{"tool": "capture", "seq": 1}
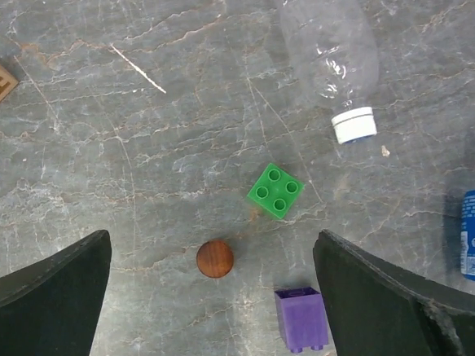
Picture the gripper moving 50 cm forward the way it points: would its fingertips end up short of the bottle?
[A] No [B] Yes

A

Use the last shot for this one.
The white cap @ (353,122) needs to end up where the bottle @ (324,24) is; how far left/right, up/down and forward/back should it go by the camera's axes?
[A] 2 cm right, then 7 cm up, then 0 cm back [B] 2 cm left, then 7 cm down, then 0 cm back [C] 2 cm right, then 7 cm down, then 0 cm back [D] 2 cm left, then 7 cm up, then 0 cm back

D

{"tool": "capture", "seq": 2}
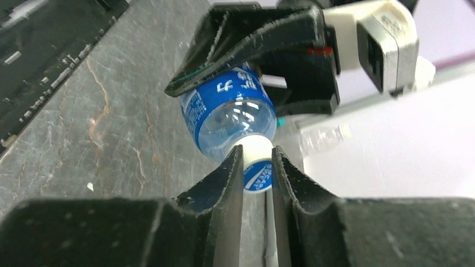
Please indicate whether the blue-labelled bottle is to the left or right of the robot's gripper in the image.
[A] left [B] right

A

